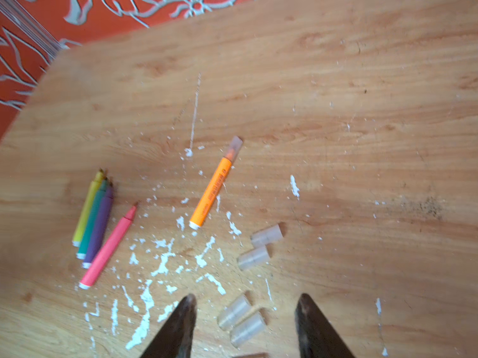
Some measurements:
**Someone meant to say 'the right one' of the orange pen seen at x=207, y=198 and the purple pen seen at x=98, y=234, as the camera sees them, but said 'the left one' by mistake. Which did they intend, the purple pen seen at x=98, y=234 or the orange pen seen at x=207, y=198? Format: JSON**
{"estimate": "the orange pen"}

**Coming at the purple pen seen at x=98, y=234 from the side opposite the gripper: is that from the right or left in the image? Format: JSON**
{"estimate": "left"}

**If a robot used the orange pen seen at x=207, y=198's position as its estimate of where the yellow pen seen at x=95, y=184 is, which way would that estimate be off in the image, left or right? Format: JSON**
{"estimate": "right"}

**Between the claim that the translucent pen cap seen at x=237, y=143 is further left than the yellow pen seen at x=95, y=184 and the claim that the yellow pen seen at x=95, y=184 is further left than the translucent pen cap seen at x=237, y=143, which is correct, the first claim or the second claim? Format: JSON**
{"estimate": "the second claim"}

